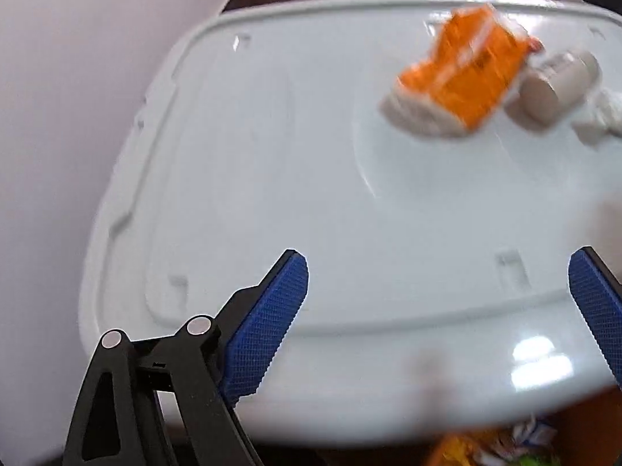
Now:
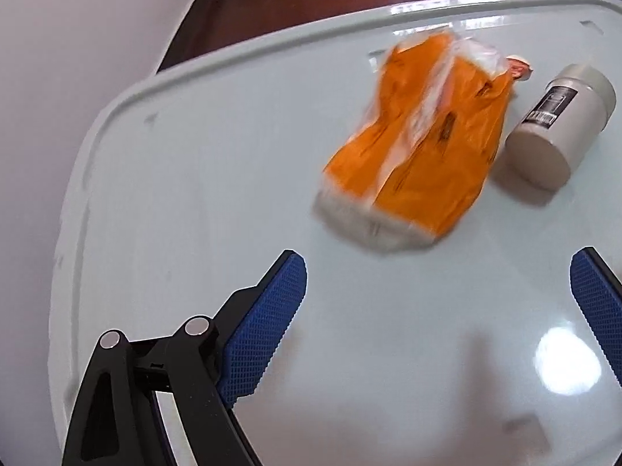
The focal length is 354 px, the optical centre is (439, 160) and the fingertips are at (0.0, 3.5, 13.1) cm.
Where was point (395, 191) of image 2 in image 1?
[446, 91]
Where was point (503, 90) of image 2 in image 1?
[523, 52]
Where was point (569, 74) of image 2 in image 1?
[570, 51]
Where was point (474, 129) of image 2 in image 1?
[501, 67]
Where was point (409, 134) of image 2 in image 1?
[459, 61]
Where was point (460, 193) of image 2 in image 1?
[487, 103]
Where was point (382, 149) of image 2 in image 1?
[438, 69]
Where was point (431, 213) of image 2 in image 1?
[466, 111]
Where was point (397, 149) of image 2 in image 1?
[450, 68]
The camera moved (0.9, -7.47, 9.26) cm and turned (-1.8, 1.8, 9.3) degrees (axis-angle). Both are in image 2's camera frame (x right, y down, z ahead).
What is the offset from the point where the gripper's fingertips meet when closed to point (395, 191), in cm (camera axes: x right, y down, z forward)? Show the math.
In image 1: (446, 91)
Lens distortion: small
Without the rotation = (446, 91) rotated by (1.8, -1.8, -9.3) degrees = (423, 80)
Shift in y = 80 − 191 = -111 px
Pixels from centre = 80 − 160 = -80 px
Depth = (focal length × move down − pixels from centre × move ahead) / shift = (354 × (-7.47) − (-80) × 9.26) / (-111) = (-2644.38 − (-740.8)) / (-111) = -1903.58 / (-111) = 17.1 cm
Right of the camera = (x − centre x) × depth / focal length = (395 − 439) × 17.1 / 354 = -2.1 cm
Down from the camera = (y − centre y) × depth / focal length = (191 − 160) × 17.1 / 354 = 1.5 cm
Offset = (right, down, depth) − fingertips = (-2.1, 1.5, 17.1) − (0.0, 3.5, 13.1) = (-2.1, -2.0, 4.0) cm
Between the fingers? no
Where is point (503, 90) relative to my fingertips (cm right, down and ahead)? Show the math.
In image 1: (523, 52)
Lens distortion: too large to triangulate
Depth ≈ 19.4 cm
Right of the camera = (x − centre x) × depth / focal length = (503 − 439) × 19.4 / 354 = 3.5 cm
Down from the camera = (y − centre y) × depth / focal length = (90 − 160) × 19.4 / 354 = -3.8 cm
Offset = (right, down, depth) − fingertips = (3.5, -3.8, 19.4) − (0.0, 3.5, 13.1) = (3.5, -7.3, 6.3) cm
Between the fingers? no
